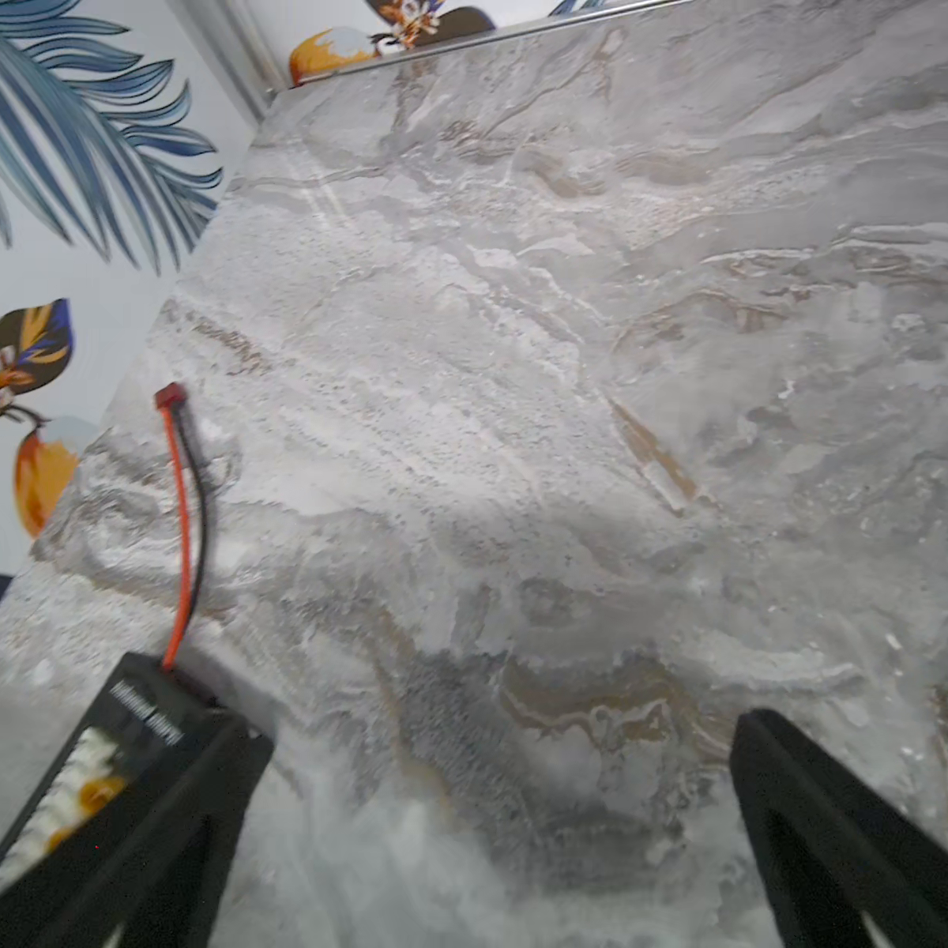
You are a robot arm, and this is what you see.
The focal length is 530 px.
<question>In this image, how far are the gripper's fingertips from the red-black lead located at (191, 527)? Answer in a sentence.</question>
<answer>From the fingertips, the distance to the red-black lead located at (191, 527) comes to 19.0 centimeters.</answer>
<question>Do I correct left or right to get aligned with the black box located at (98, 780)? Answer in a sentence.</question>
<answer>In the photo, the black box located at (98, 780) is found to the left of the gripper.</answer>
<question>how far till the fingertips are even with the black box located at (98, 780)
Answer in a sentence.</question>
<answer>Projected onto the approach axis, the distance from the fingertips to the black box located at (98, 780) comes to 4.5 centimeters.</answer>
<question>For the black box located at (98, 780), give the up-or-down offset from the gripper's boresight in the wrist image. Answer in a sentence.</question>
<answer>The end-effector-frame vertical offset from the gripper line to the black box located at (98, 780) comes out to 8.0 centimeters down.</answer>
